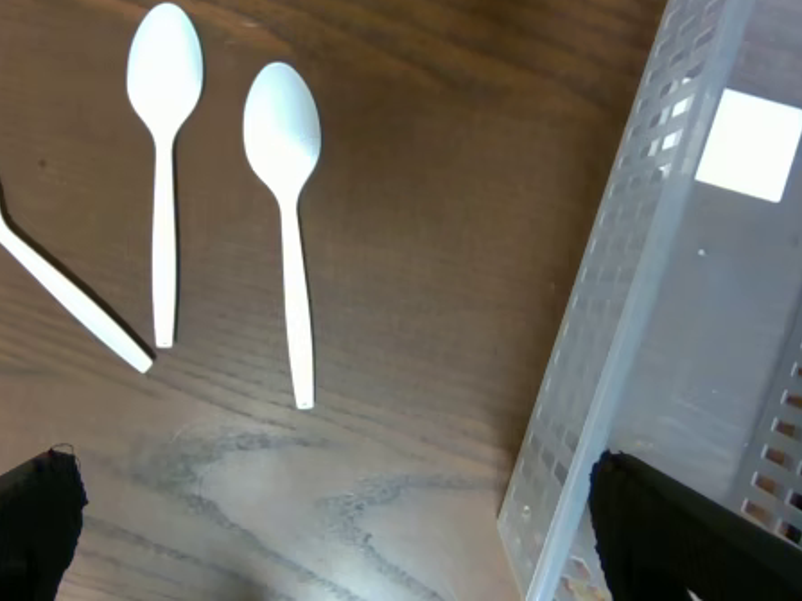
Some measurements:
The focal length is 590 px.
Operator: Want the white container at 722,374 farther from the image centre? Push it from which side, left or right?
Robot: left
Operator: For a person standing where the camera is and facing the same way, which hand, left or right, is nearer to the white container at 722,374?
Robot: right
